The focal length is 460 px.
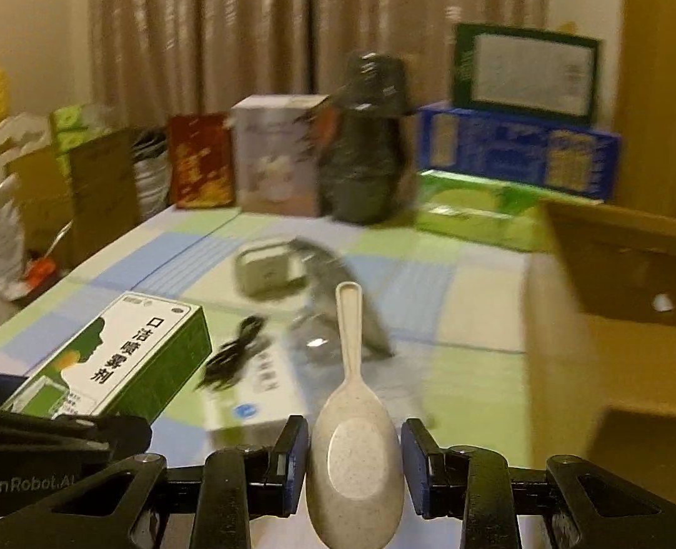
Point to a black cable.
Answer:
(231, 356)

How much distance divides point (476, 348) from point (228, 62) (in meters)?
1.52

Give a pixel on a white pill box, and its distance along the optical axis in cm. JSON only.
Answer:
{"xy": [256, 397], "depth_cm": 32.2}

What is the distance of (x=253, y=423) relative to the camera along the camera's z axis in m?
0.30

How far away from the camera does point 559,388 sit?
24.2 cm

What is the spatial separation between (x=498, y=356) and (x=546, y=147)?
305 mm

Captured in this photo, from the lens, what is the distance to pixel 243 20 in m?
1.50

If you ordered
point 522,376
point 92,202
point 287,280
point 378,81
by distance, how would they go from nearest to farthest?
1. point 522,376
2. point 287,280
3. point 378,81
4. point 92,202

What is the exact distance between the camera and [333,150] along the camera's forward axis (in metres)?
0.66

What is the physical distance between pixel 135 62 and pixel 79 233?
0.93 metres

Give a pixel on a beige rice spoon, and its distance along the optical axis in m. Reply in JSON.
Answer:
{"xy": [352, 447], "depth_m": 0.121}

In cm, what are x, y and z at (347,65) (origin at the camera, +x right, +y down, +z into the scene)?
(1.2, -29.2, 61.0)

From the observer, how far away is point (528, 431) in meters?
0.32

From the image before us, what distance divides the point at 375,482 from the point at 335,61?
1606 mm

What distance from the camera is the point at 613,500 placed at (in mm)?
67

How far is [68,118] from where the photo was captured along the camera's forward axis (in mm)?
1310

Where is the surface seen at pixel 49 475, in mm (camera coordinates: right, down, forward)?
(-95, 62, 121)

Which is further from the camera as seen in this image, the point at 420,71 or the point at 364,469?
the point at 420,71

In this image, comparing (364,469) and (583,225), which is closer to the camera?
(364,469)

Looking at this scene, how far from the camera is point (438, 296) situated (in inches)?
19.92
